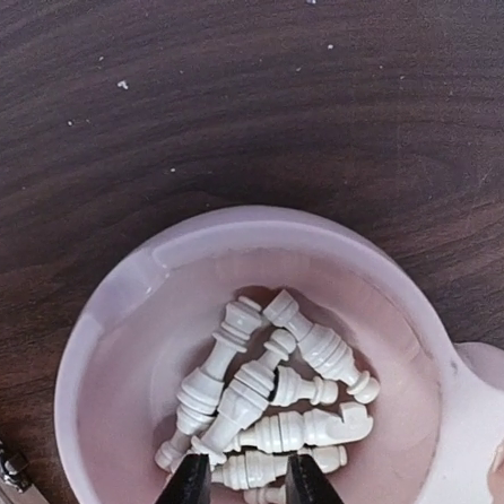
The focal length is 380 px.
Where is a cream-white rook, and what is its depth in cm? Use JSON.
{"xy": [244, 400], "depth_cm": 14.1}
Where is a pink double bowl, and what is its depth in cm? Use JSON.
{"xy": [460, 460], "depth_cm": 10.8}
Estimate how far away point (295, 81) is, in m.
0.170
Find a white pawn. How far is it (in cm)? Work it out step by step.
Pixel: (324, 350)
Edges: (308, 364), (337, 335)
Size in pixels = √((337 - 308)² + (364 - 335)²) = 41 px
True size ≈ 1.6 cm
Distance = focal length × true size / size in pixels = 380 × 1.6 / 41 = 14.8 cm
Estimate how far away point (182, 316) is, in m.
0.144
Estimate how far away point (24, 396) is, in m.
0.158
